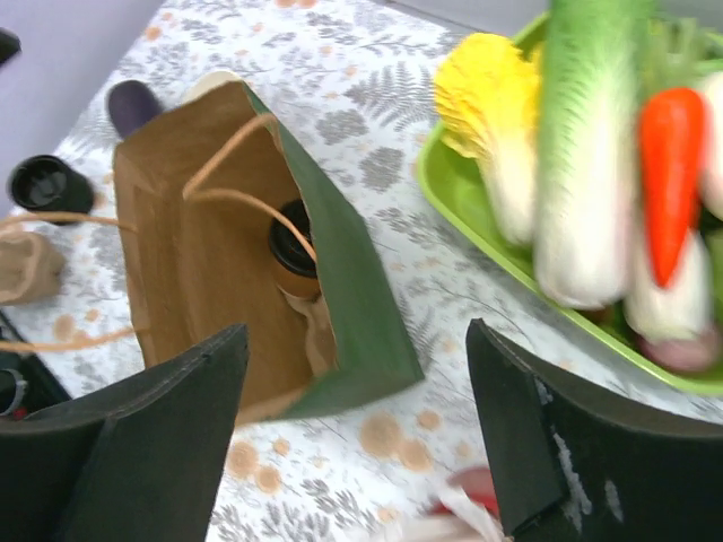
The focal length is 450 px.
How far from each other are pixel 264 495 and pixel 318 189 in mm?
364

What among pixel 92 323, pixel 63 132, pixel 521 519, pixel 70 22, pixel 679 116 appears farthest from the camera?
pixel 63 132

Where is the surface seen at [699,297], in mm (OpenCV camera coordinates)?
(247, 16, 321)

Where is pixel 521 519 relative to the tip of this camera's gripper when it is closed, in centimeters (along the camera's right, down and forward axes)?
(3.7, 3.6, -5.1)

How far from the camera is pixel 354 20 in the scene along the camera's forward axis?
0.631 metres

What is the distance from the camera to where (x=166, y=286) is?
310 mm

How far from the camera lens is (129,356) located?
1.981 ft

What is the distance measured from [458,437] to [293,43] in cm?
58.5

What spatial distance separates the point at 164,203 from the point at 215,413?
0.277 metres

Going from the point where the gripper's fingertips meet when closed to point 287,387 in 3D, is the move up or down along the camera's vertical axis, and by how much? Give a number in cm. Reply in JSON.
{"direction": "down", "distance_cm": 8.1}

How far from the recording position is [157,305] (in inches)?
11.49

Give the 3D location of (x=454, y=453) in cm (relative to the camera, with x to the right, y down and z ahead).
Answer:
(9.5, 18.1, 45.1)

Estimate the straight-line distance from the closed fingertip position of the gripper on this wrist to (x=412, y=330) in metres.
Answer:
0.353

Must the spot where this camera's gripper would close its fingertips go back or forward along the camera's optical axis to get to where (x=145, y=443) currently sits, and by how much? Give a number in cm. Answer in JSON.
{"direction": "back", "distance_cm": 7.1}

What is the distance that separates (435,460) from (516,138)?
32.7 centimetres

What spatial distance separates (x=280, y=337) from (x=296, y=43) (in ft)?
1.493

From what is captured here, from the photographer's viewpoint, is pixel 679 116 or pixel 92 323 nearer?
pixel 679 116

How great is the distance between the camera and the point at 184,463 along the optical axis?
96 mm

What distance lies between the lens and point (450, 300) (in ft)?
1.609

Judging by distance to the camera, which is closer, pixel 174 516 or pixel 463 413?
pixel 174 516

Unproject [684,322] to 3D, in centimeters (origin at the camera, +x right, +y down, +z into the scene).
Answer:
(23.6, 3.4, 32.2)

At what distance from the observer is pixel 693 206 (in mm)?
318

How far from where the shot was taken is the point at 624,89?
1.117ft

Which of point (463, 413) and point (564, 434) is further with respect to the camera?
point (463, 413)

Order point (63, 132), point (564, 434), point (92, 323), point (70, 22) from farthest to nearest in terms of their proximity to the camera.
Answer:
point (63, 132) → point (70, 22) → point (92, 323) → point (564, 434)

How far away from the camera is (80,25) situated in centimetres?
73.4

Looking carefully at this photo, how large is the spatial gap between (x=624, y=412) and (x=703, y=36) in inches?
15.32
